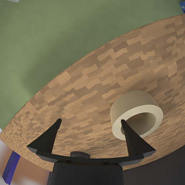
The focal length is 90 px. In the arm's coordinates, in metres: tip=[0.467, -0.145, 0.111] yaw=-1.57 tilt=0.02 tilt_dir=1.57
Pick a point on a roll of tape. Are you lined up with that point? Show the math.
Roll of tape: pixel (133, 107)
Going straight down, the gripper lands at: (93, 95)
Gap right in the image ≈ 0.068 m
Gap up in the image ≈ 0.008 m, after correcting for the viewing angle (in raw pixels, the point is below the landing spot)
Image right, in the arm's axes = (cos(yaw), sin(yaw)) = (cos(-1.57), sin(-1.57)) = (0.001, -1.000)
Image up, in the arm's axes = (-sin(yaw), cos(yaw)) = (1.000, 0.001)
Move = gap right * image right + gap up * image up = 0.068 * (0.001, -1.000) + 0.008 * (1.000, 0.001) = (0.008, -0.068) m
Goal = tip + move = (0.467, -0.145) + (0.008, -0.068) = (0.475, -0.213) m
Length of the move = sqrt(0.008^2 + (-0.068)^2) = 0.068 m
Lined up (within 0.02 m)? 0.068 >= 0.02, so no
